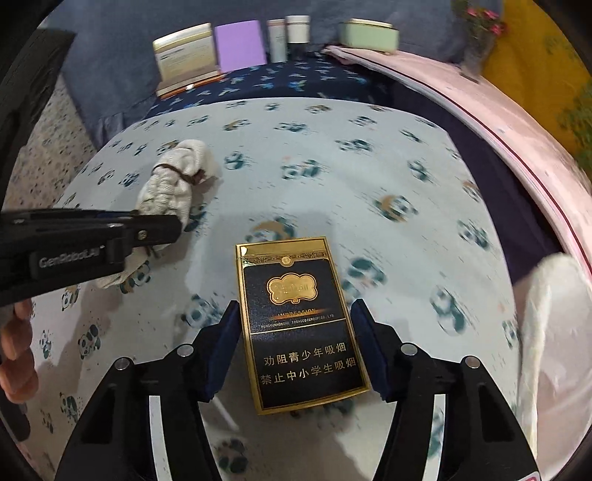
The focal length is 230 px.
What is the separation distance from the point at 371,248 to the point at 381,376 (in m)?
0.098

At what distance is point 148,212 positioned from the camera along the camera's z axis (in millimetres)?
125

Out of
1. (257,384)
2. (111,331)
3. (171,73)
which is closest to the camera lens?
(257,384)

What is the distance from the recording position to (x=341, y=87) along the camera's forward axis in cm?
50.6

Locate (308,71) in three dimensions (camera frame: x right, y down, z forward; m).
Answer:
(0.031, -0.537, 0.543)

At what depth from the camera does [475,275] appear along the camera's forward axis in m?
0.134

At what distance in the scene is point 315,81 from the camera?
0.479m

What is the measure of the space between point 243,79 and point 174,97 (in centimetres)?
21.7

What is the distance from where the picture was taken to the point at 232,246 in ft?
0.523

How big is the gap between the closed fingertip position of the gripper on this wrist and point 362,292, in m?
0.040

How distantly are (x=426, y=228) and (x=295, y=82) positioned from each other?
52.2 centimetres

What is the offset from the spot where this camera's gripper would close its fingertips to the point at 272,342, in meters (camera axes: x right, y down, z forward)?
(-0.013, 0.006, -0.030)

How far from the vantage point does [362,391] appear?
0.293 feet

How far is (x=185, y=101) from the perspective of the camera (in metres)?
0.453

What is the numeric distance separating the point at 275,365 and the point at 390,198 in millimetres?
155

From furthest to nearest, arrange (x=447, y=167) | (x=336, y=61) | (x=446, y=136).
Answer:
(x=336, y=61), (x=446, y=136), (x=447, y=167)

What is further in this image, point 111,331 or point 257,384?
point 111,331

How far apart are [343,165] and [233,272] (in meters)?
0.139

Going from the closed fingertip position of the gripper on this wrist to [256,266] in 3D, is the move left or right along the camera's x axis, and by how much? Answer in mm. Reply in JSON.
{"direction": "left", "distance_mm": 23}

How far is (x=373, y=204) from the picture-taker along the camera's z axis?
0.175m

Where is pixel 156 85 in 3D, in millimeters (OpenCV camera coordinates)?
(-526, -608, 568)

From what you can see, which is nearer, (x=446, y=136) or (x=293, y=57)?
(x=446, y=136)

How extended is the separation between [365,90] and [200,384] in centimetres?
71.8

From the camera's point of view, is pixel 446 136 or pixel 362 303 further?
pixel 446 136

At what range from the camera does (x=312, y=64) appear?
23.86 inches

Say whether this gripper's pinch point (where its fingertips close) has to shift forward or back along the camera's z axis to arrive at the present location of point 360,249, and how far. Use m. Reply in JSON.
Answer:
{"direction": "forward", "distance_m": 0.023}

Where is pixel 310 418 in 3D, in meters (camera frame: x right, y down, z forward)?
(0.007, 0.090, 0.097)
